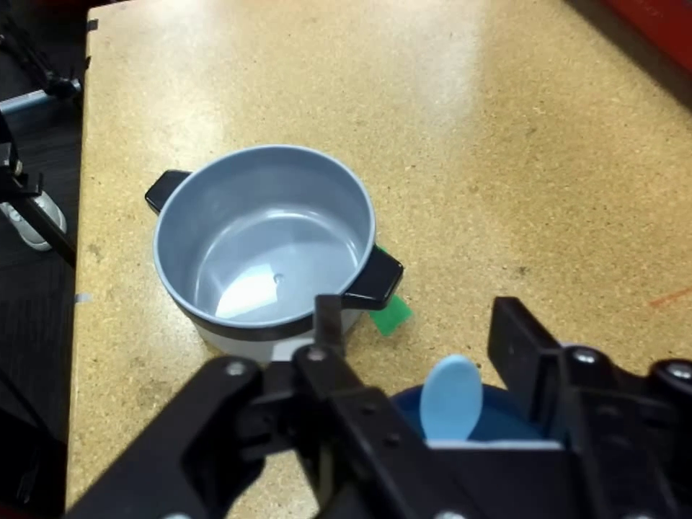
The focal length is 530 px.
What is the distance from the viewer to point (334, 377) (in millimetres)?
114

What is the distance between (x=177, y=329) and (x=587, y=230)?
0.884 ft

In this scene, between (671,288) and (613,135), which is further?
(613,135)

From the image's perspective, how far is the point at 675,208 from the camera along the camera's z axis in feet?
1.175

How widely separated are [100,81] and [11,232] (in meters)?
1.021

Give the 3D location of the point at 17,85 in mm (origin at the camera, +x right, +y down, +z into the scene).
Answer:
(-974, -517, 1532)

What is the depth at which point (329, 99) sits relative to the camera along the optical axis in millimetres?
435

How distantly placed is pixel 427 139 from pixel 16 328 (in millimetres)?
1085

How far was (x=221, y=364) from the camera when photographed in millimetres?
115

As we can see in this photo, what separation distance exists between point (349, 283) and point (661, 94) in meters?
0.317

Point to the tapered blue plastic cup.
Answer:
(500, 414)

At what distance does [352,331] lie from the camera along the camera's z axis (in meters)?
0.316

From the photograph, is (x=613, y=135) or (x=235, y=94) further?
(x=235, y=94)

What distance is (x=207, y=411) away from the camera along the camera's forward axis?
0.100 m

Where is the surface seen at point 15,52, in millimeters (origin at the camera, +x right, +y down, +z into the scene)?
(-981, -616, 1533)

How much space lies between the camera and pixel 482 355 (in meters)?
0.306

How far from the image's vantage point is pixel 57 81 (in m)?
1.434

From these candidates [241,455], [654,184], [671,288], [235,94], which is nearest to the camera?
[241,455]
